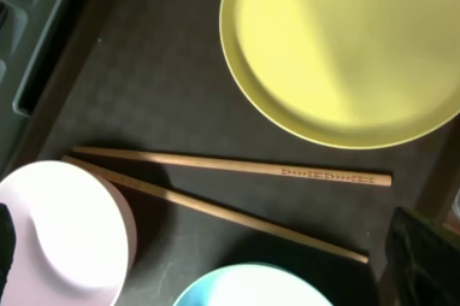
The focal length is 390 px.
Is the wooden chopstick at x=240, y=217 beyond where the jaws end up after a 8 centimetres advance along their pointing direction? Yes
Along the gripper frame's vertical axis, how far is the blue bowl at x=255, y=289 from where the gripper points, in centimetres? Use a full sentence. The up/down move of the end effector in its own frame that lines it up with the blue bowl at x=255, y=289 is 16.1 centimetres down.
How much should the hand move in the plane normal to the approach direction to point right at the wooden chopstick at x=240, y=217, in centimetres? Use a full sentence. In the end effector's frame, pointing the fingers straight at the wooden chopstick at x=240, y=217 calls for a shift of 3.2 centimetres to the right and 12.8 centimetres down.
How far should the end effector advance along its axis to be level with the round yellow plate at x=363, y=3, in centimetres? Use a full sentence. Looking down the gripper's axis, the fingertips are behind the round yellow plate at x=363, y=3 by 22.0 centimetres.
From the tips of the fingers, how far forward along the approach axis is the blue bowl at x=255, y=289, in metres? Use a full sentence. Ignoring sideways offset, the blue bowl at x=255, y=289 is ahead of the fingertips along the approach axis by 0.118 metres.
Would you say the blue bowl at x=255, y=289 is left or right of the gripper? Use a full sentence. Relative to the gripper, the blue bowl at x=255, y=289 is on the right.
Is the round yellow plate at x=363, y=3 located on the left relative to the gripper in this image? No
